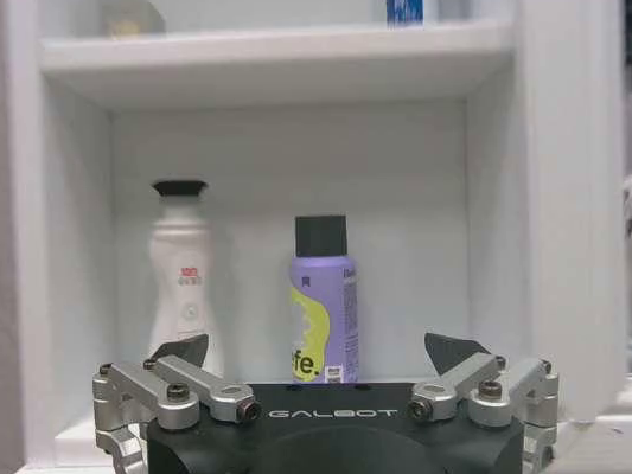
Question: How much distance lies between the purple bottle near (324, 302) and the point at (515, 119), point to point?
Answer: About 6.2in

Question: Check which of the white bottle near (183, 281) and the point at (515, 119) is farther from the camera.
Answer: The white bottle near (183, 281)

Question: Range to the point at (356, 258)?
Answer: About 14.2in

Question: Please tell me the depth of the point at (361, 206) as seen from the camera.
Answer: About 14.2in

Question: Tell me how far into the scene the purple bottle near (324, 302) sits, measured from the camera.
Answer: About 12.1in

Question: Is it the case that the point at (498, 127) is closer to the camera than the point at (369, 248)? Write 1 for yes and 0 for no.
Answer: 1

Question: So how far away from us is the point at (114, 71) in this picture?
Answer: About 10.5in

